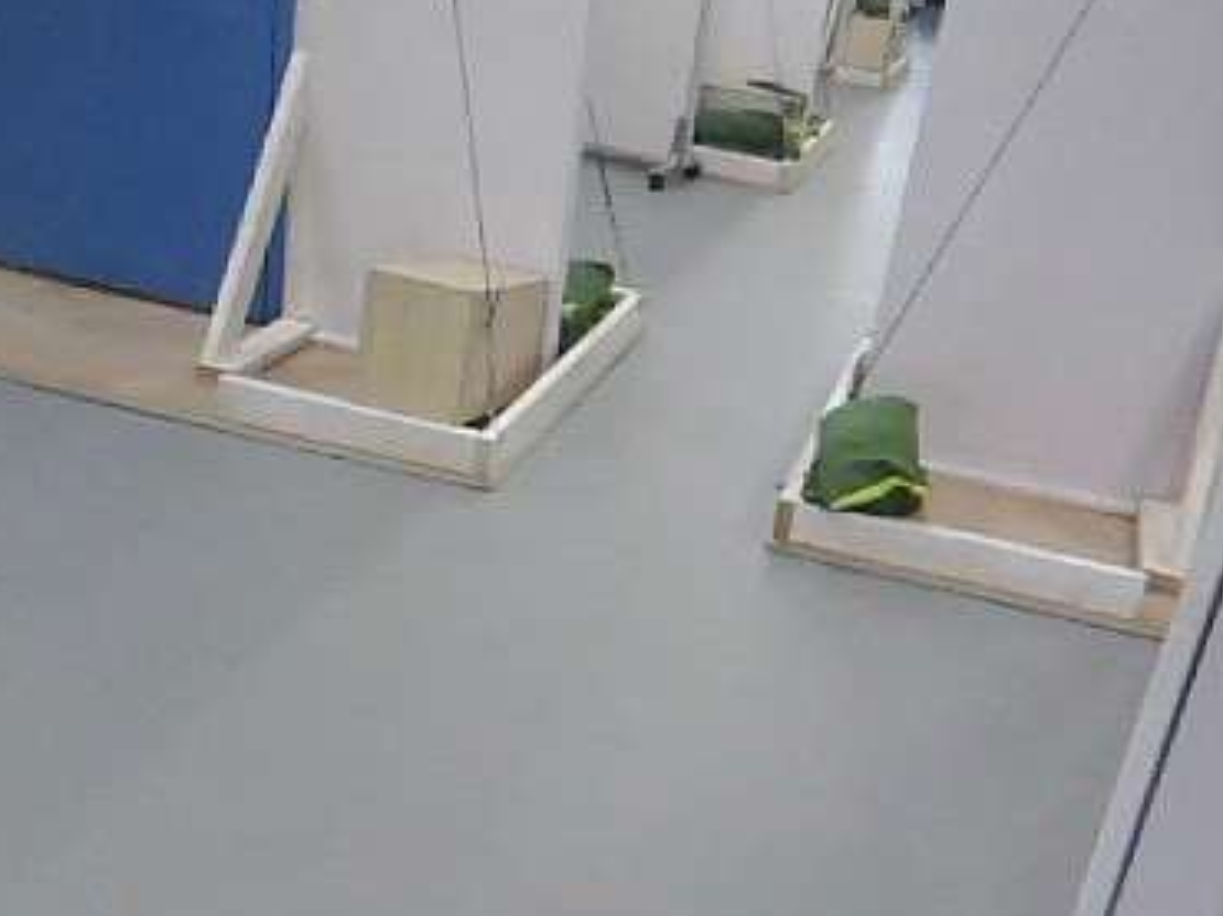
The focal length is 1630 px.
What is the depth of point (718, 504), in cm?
300.7
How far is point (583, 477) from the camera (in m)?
3.050
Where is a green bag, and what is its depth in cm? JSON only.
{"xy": [867, 474], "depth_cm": 282.2}
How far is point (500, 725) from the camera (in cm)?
219.8
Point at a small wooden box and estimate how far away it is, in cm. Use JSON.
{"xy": [441, 352], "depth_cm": 297.1}
